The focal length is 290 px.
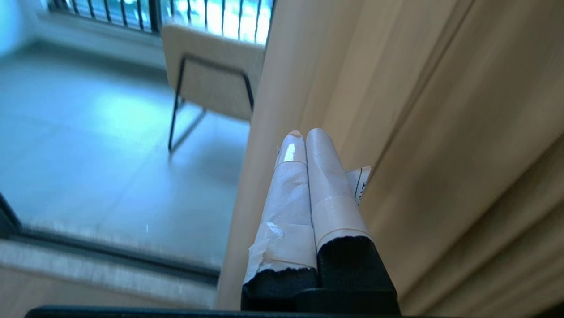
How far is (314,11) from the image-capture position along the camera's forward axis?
29.5 centimetres

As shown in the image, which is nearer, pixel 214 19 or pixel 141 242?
pixel 141 242

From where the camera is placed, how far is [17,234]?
1207mm

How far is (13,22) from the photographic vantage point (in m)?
2.08

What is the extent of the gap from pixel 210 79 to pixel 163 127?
73.1 centimetres

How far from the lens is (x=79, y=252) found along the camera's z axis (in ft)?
3.96

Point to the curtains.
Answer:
(442, 109)

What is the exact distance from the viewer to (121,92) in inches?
83.33

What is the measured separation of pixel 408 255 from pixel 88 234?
4.657 ft

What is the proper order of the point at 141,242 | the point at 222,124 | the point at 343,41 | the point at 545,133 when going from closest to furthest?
the point at 545,133 → the point at 343,41 → the point at 141,242 → the point at 222,124

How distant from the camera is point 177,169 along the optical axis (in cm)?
168.9

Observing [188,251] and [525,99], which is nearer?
[525,99]

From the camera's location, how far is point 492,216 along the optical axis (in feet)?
0.97

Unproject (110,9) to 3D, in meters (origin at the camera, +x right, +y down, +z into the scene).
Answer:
(-1.336, -1.166, 2.215)

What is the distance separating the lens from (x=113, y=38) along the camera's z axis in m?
2.25

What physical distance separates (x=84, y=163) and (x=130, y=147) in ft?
0.83

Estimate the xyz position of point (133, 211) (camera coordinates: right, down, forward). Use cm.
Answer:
(-74.7, 26.5, 142.9)

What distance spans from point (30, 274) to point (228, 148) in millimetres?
1149
